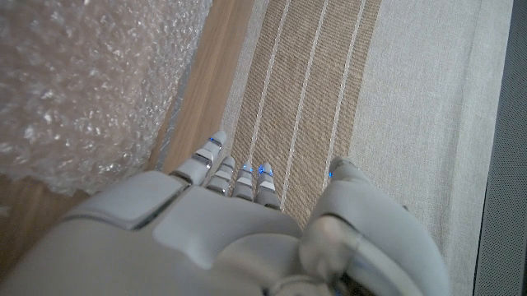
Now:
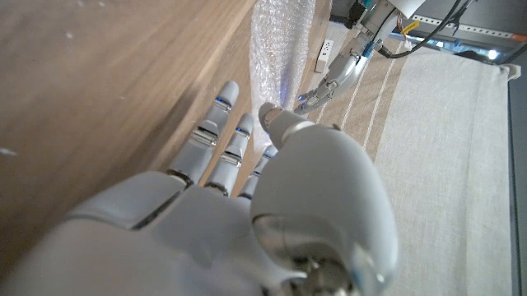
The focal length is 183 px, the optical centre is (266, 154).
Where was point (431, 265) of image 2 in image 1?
[422, 165]
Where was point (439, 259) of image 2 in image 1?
[431, 157]
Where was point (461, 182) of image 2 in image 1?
[461, 68]
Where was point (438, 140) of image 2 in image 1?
[444, 14]
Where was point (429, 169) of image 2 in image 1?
[431, 54]
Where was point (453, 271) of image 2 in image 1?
[442, 167]
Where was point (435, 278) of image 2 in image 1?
[425, 177]
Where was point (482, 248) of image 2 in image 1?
[471, 139]
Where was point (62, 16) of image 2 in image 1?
out of view
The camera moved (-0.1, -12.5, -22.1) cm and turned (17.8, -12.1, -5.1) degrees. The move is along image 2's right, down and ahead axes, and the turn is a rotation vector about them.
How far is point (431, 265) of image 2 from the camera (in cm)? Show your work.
Same point in image 1: (422, 165)
Lens distortion: small, but non-square pixels can throw off triangulation
Depth by eye ≈ 61.4 cm
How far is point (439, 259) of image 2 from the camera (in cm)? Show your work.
Same point in image 1: (431, 157)
Lens distortion: small, but non-square pixels can throw off triangulation
Depth by eye ≈ 61.9 cm
